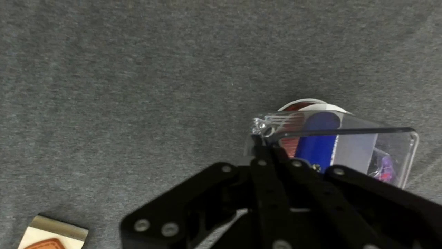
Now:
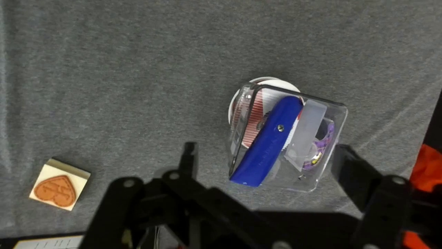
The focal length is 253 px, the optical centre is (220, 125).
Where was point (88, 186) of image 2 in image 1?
[86, 246]
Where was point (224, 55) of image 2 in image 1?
[256, 77]
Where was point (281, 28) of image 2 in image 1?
[327, 42]
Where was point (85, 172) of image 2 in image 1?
[81, 230]
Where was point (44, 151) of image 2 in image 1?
[28, 206]
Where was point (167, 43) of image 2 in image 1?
[184, 66]
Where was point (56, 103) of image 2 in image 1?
[42, 146]
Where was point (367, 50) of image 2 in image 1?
[428, 66]
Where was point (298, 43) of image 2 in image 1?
[347, 60]
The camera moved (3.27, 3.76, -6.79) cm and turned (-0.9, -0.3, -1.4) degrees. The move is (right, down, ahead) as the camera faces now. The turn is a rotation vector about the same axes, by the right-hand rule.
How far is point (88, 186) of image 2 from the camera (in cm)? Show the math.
Same point in image 1: (86, 246)
Lens distortion: small
With the camera's turn undone = (86, 246) rotated by (0.9, 0.3, 1.4) degrees = (86, 238)
Shift in y = 238 - 186 = 52 px
Pixels from centre = 238 - 125 = 113 px
Depth = (focal length * move down - pixels from centre * move ahead) / shift = (253 * 3.76 - 113 * (-6.79)) / 52 = (951.28 - (-767.27)) / 52 = 1718.55 / 52 = 33.0 cm
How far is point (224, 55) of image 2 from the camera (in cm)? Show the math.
Same point in image 1: (256, 77)
Lens distortion: small
With the camera's turn undone = (256, 77) rotated by (0.9, 0.3, 1.4) degrees = (259, 74)
Shift in x = 259 - 224 = 35 px
Pixels from centre = 259 - 220 = 39 px
Depth = (focal length * move right - pixels from centre * move ahead) / shift = (253 * 3.27 - 39 * (-6.79)) / 35 = (827.31 - (-264.81)) / 35 = 1092.12 / 35 = 31.2 cm
